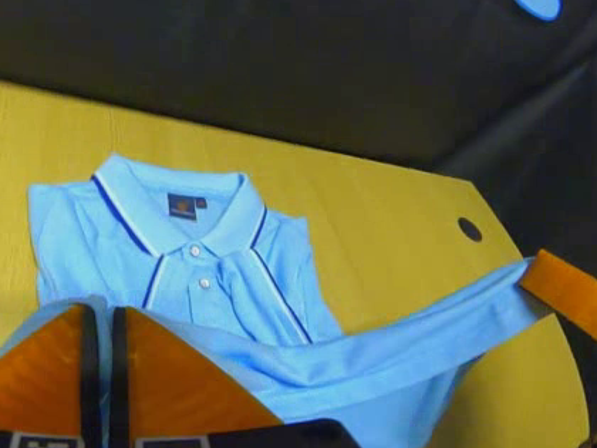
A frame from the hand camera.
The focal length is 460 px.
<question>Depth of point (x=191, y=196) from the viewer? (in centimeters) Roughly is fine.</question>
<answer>About 39 cm from the camera.</answer>
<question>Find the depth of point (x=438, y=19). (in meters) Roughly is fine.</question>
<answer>Looks like 0.44 m.</answer>
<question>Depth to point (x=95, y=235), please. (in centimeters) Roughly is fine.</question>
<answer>Roughly 31 cm.</answer>
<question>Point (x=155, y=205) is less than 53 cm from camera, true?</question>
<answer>Yes.</answer>
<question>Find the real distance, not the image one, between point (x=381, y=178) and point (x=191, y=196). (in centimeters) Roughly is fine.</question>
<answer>My estimate is 31 cm.</answer>
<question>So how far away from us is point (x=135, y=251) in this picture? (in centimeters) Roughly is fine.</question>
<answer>Estimated at 32 cm.</answer>
